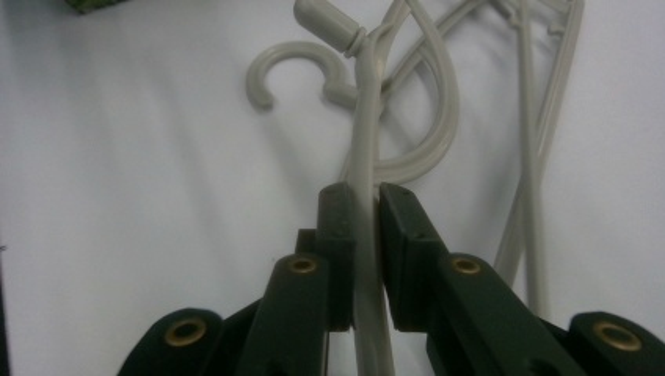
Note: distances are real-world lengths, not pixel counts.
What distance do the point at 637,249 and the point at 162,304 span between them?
9.78 inches

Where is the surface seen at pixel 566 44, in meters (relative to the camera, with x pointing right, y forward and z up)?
(0.166, 0.237, 0.102)

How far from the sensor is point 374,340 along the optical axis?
0.281 ft

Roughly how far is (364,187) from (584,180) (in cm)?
16.9

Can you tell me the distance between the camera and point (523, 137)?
0.208 metres

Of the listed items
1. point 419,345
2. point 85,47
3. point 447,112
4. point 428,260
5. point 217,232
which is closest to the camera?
point 428,260

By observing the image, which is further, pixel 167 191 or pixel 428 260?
pixel 167 191

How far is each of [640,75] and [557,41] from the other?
5.7 centimetres

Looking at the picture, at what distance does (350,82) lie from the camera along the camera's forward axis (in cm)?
22.1

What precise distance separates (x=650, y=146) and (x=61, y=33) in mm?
396

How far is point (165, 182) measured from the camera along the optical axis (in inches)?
7.65

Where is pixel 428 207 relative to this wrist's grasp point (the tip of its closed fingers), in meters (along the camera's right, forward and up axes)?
(0.045, 0.076, -0.002)

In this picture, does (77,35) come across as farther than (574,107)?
Yes

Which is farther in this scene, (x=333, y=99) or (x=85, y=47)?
(x=85, y=47)

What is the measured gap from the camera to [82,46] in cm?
23.5

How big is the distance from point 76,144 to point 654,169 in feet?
1.136

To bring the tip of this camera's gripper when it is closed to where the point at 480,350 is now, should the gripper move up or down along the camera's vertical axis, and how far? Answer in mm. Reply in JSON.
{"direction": "down", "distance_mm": 16}

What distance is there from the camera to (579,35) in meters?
0.245

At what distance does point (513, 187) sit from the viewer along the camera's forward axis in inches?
7.66

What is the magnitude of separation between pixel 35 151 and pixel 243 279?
153mm

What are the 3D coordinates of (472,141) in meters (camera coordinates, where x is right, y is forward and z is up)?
(0.086, 0.207, 0.029)

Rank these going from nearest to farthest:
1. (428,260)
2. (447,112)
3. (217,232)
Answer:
(428,260)
(217,232)
(447,112)

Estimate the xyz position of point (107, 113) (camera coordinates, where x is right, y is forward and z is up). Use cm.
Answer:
(-14.1, 21.3, 4.8)

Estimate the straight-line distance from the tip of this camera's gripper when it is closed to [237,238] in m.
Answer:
0.092

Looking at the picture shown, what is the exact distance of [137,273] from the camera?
174 mm

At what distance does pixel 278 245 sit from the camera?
0.180 meters

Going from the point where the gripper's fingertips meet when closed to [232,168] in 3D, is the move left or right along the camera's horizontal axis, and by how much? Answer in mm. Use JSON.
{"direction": "left", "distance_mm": 66}
